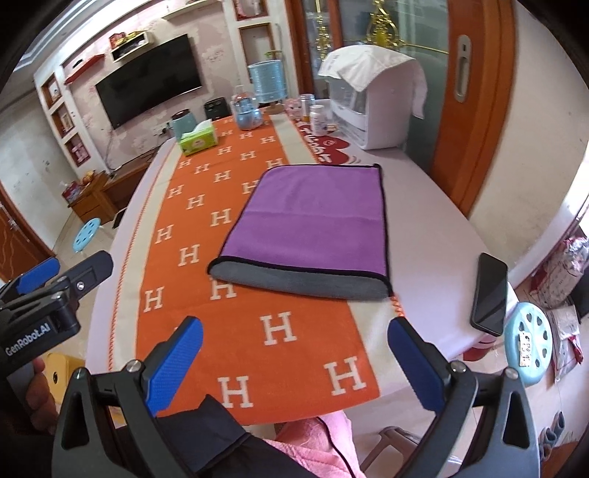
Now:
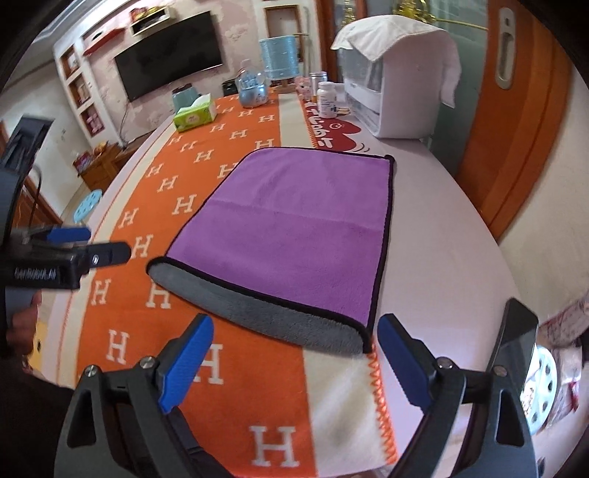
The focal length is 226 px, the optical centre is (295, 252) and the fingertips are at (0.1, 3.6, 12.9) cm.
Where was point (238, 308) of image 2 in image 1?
[297, 281]
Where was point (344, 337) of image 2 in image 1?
[375, 287]
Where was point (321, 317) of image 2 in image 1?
[357, 276]
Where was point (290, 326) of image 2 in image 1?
[337, 286]
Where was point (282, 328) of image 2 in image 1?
[332, 289]
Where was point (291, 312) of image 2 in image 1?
[336, 277]
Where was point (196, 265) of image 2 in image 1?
[256, 258]
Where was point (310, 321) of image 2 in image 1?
[350, 280]
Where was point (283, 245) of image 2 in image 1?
[316, 237]
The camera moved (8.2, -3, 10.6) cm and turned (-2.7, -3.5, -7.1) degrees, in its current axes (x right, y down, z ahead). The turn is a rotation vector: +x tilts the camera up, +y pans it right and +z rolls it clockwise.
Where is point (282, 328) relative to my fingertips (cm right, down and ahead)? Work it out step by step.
Match in image 1: (332, 289)
Lens distortion: small
With the camera's turn undone = (332, 289) rotated by (2.7, 3.5, 7.1) degrees = (342, 284)
Disparity in x = 342 − 282 = 60 px
Pixels from centre = 342 − 295 = 47 px
Depth = (focal length × move right − pixels from centre × move ahead) / disparity = (226 × 8.2 − 47 × 10.6) / 60 = (1853.2 − 498.2) / 60 = 1355 / 60 = 22.6 cm
Right of the camera ≈ -1.3 cm
Down from the camera ≈ 8.0 cm
From the fingertips = (right, down, depth) − fingertips = (-1.3, 8.0, 22.6) − (0.1, 3.6, 12.9) = (-1.4, 4.4, 9.7) cm
Between the fingers? no
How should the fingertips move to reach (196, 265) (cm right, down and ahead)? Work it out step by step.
Match in image 1: (256, 258)
Lens distortion: too large to triangulate
Estimated depth ≈ 28.0 cm
Right of the camera ≈ -13.1 cm
Down from the camera ≈ 1.8 cm
From the fingertips = (right, down, depth) − fingertips = (-13.1, 1.8, 28.0) − (0.1, 3.6, 12.9) = (-13.2, -1.8, 15.1) cm
Between the fingers? no
